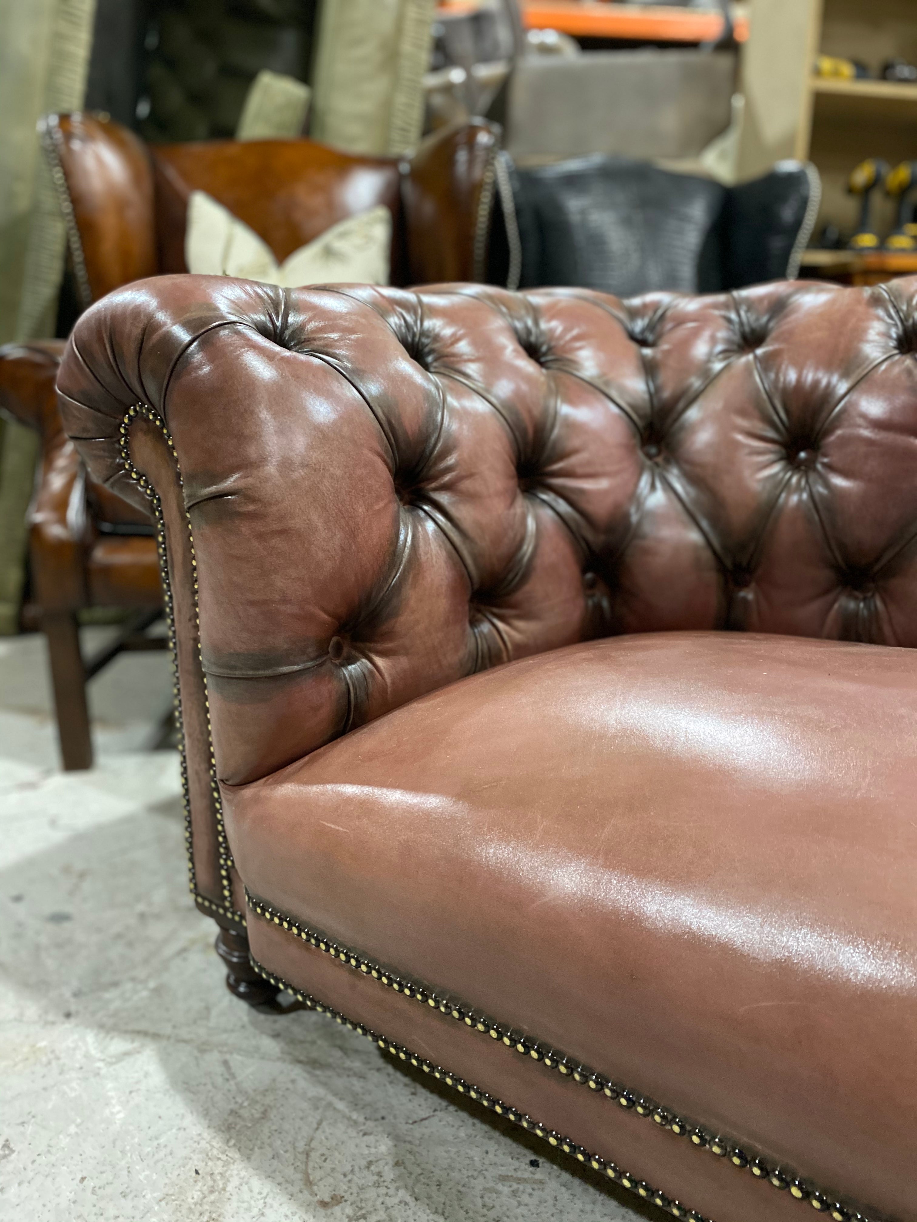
> How do the cream pillow @ column 304, row 264 and the surface at column 776, row 597 compare, which is closer to the camera?
The surface at column 776, row 597 is in front.
> How do the surface at column 210, row 842 and the surface at column 501, row 1050 compare, which is closer to the camera?
The surface at column 501, row 1050 is in front.
> how far the surface at column 501, row 1050 from the cream pillow @ column 304, row 264
Roughly is fine.
Straight line: 5 ft.
> Let me know the depth of the surface at column 619, row 253. Roughly is fine.
Maybe 8 ft.
